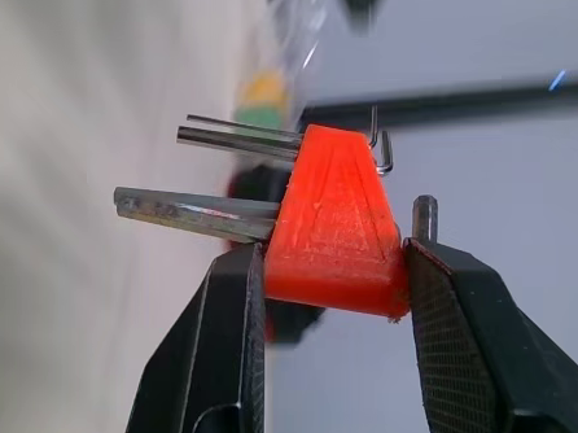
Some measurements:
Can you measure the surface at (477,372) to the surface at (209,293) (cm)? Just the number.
4

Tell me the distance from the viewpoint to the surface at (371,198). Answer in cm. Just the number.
11

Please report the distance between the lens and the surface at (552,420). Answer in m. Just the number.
0.06

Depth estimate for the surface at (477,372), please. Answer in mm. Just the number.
66

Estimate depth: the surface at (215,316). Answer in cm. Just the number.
7

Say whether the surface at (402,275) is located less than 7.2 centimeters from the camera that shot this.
no

